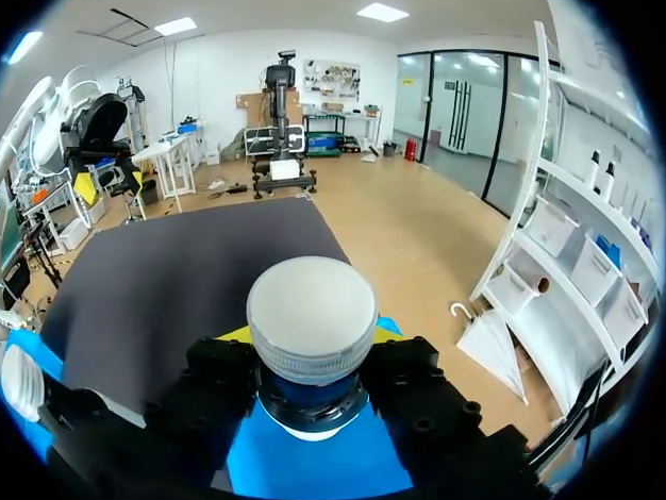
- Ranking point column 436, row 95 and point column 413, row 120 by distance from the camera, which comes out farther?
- Point column 413, row 120
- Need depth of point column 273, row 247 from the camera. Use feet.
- 1.3 ft
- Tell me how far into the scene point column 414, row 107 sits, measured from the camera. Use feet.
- 11.7 ft
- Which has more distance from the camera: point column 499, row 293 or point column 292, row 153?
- Point column 292, row 153
